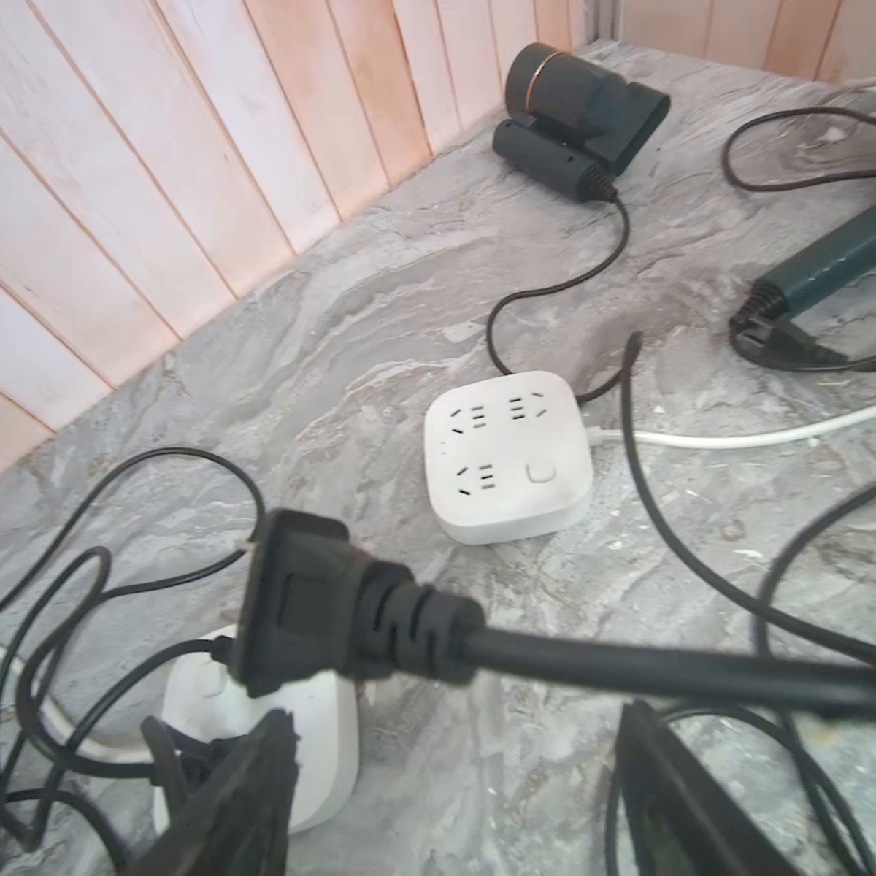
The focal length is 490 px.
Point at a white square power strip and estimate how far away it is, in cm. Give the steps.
Location: (510, 472)
Edges: (426, 473), (588, 443)
Size in the image = sqrt((588 - 426)**2 + (473 - 443)**2) = 165 px
Actual size ~ 9.5 cm
Depth = focal length * actual size / size in the image = 490 * 9.5 / 165 = 28.2 cm
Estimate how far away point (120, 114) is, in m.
0.384
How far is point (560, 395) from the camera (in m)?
0.301
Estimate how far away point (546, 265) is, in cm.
40.4
